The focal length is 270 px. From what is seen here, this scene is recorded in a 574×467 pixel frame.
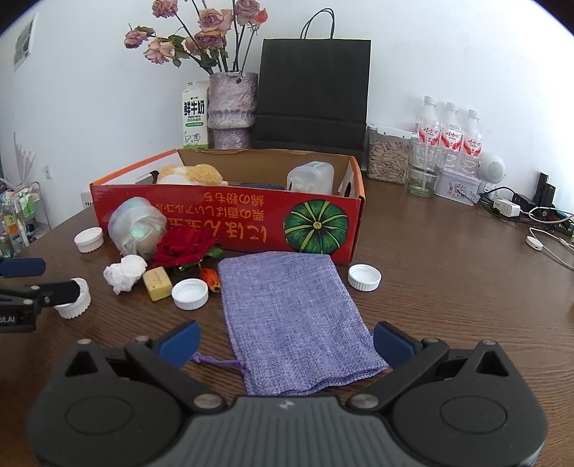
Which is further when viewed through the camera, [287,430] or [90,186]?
[90,186]

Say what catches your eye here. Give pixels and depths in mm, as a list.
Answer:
- red cardboard box (230, 223): 255 mm
- yellow block (157, 284): 205 mm
- purple pouch (294, 309): 200 mm
- plastic jar (310, 178): 317 mm
- seed container (387, 158): 535 mm

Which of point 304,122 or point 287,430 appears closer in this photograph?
point 287,430

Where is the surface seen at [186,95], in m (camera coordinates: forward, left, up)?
(0.575, 0.270, 0.436)

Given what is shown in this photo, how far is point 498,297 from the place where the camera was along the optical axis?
221 millimetres

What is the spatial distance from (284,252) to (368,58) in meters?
0.478

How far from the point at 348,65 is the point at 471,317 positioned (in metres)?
0.528

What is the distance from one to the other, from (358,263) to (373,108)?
1.682 ft

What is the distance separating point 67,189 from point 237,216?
1.397 m

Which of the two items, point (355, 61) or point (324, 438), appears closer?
point (324, 438)

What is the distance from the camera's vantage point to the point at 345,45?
16.77 inches

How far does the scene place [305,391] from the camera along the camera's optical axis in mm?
137

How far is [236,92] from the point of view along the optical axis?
0.534m

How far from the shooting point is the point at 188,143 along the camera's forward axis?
0.646 metres

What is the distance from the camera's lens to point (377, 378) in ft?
0.502

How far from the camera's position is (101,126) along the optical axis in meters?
0.792

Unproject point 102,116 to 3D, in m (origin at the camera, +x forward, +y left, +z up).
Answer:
(0.769, 0.751, 0.575)

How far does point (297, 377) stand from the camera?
144mm
